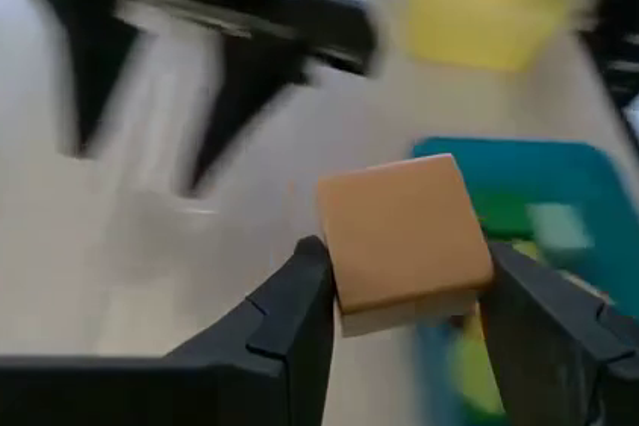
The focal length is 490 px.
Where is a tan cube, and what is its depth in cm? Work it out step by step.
Position in the image: (400, 226)
Opposite edges: (390, 163), (421, 318)
Span in the image = √((421 - 390)² + (318 - 163)²) = 158 px
Physical span ≈ 3.2 cm
Depth = focal length × physical span / span in the image = 490 × 3.2 / 158 = 9.9 cm
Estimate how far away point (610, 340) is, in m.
0.06
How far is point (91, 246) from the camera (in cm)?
28.5
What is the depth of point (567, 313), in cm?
7.0
